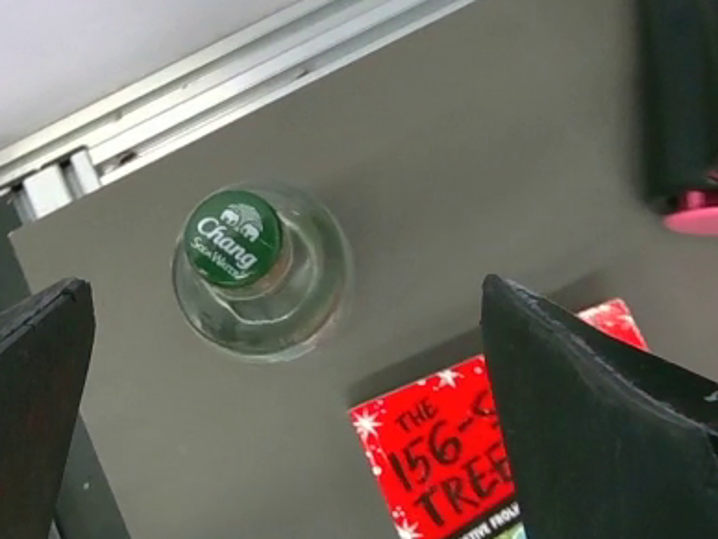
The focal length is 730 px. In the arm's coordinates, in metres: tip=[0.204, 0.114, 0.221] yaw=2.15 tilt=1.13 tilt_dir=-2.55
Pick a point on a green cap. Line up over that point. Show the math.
Green cap: at (235, 228)
Going straight down, the gripper lands at: (298, 332)
Error right in the picture ≈ -0.015 m
Error up in the picture ≈ 0.023 m
Picture right, in the arm's axes = (cos(yaw), sin(yaw)) = (cos(2.15), sin(2.15)) = (-0.547, 0.837)
Picture up, in the arm's axes = (-sin(yaw), cos(yaw)) = (-0.837, -0.547)
Move = error right · picture right + error up · picture up = -0.015 · (-0.547, 0.837) + 0.023 · (-0.837, -0.547) = (-0.011, -0.025) m
New position = tip + move = (0.204, 0.114) + (-0.011, -0.025) = (0.193, 0.089) m
Distance to move = √((-0.011)² + (-0.025)²) = 0.027 m
Lined up before the move (within 0.02 m)? 0.027 ≥ 0.02, so no
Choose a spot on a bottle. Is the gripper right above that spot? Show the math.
Bottle: at (263, 260)
Going straight down, the gripper lands at: (298, 332)
Error right in the picture ≈ -0.008 m
Error up in the picture ≈ 0.015 m
Picture right, in the arm's axes = (cos(yaw), sin(yaw)) = (cos(2.15), sin(2.15)) = (-0.547, 0.837)
Picture up, in the arm's axes = (-sin(yaw), cos(yaw)) = (-0.837, -0.547)
Move = error right · picture right + error up · picture up = -0.008 · (-0.547, 0.837) + 0.015 · (-0.837, -0.547) = (-0.008, -0.015) m
New position = tip + move = (0.204, 0.114) + (-0.008, -0.015) = (0.196, 0.099) m
Distance to move = √((-0.008)² + (-0.015)²) = 0.017 m
Lined up (within 0.02 m)? 0.017 < 0.02, so yes
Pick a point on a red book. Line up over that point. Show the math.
Red book: at (432, 441)
Going straight down, the gripper lands at: (298, 332)
Error right in the picture ≈ 0.055 m
Error up in the picture ≈ -0.040 m
Picture right, in the arm's axes = (cos(yaw), sin(yaw)) = (cos(2.15), sin(2.15)) = (-0.547, 0.837)
Picture up, in the arm's axes = (-sin(yaw), cos(yaw)) = (-0.837, -0.547)
Move = error right · picture right + error up · picture up = 0.055 · (-0.547, 0.837) + (-0.040) · (-0.837, -0.547) = (0.003, 0.068) m
New position = tip + move = (0.204, 0.114) + (0.003, 0.068) = (0.207, 0.182) m
Distance to move = √(0.003² + 0.068²) = 0.068 m
Lined up before the move (within 0.02 m)? 0.068 ≥ 0.02, so no
